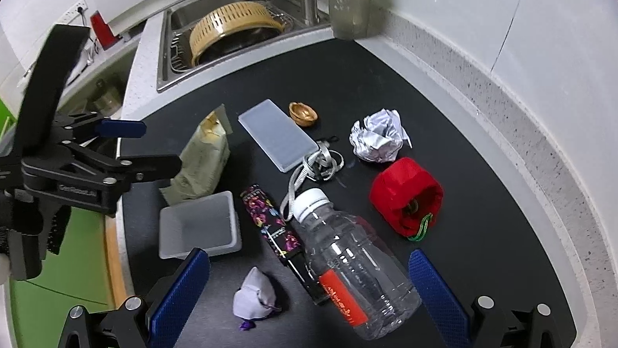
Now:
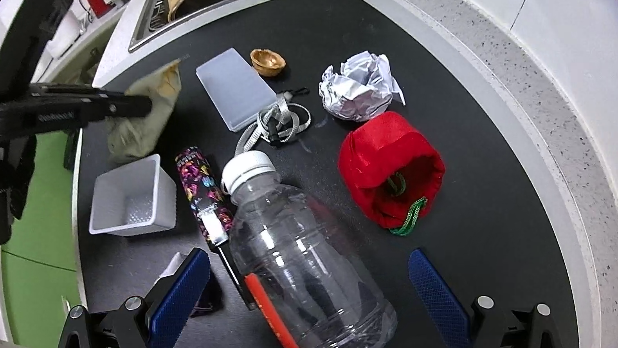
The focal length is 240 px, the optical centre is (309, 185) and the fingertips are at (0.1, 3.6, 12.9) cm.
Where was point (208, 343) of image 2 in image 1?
[276, 340]
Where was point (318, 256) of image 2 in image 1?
[370, 257]
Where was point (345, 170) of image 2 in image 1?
[376, 198]
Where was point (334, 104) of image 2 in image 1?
[364, 151]
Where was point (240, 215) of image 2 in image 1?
[311, 234]
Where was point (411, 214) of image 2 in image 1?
[422, 226]
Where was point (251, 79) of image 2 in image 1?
[291, 128]
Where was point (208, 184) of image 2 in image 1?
[274, 214]
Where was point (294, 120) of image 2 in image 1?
[333, 163]
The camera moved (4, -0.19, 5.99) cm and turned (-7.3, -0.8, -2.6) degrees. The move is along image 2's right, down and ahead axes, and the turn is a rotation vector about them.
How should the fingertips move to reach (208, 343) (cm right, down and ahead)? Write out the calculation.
Same point in image 1: (276, 340)
Lens distortion: too large to triangulate
Depth ≈ 13.1 cm
Right of the camera ≈ -7.2 cm
Down from the camera ≈ 11.2 cm
Offset = (right, down, depth) − fingertips = (-7.2, 11.2, 13.1) − (0.1, 3.6, 12.9) = (-7.3, 7.6, 0.2) cm
Between the fingers? no
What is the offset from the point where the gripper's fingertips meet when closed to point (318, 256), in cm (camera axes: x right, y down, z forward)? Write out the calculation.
Same point in image 1: (370, 257)
Lens distortion: too large to triangulate
Depth ≈ 10.0 cm
Right of the camera = (x − centre x) × depth / focal length = (318 − 309) × 10.0 / 240 = 0.4 cm
Down from the camera = (y − centre y) × depth / focal length = (256 − 185) × 10.0 / 240 = 3.0 cm
Offset = (right, down, depth) − fingertips = (0.4, 3.0, 10.0) − (0.1, 3.6, 12.9) = (0.3, -0.6, -2.9) cm
Between the fingers? maybe
